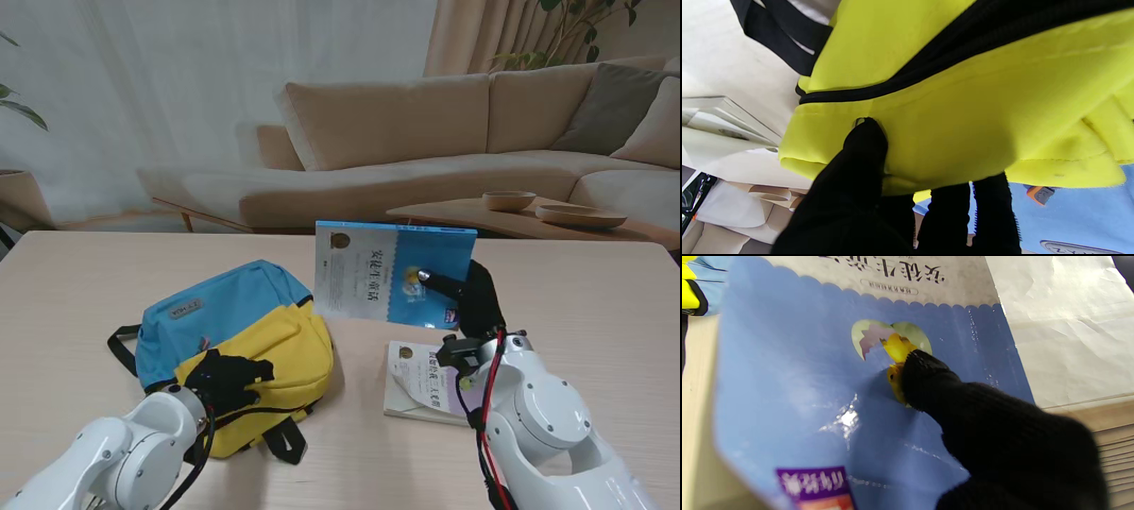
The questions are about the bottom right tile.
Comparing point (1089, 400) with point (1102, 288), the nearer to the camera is point (1089, 400).
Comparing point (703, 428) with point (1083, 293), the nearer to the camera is point (703, 428).
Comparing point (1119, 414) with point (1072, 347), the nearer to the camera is point (1119, 414).
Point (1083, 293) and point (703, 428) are 91 cm apart.
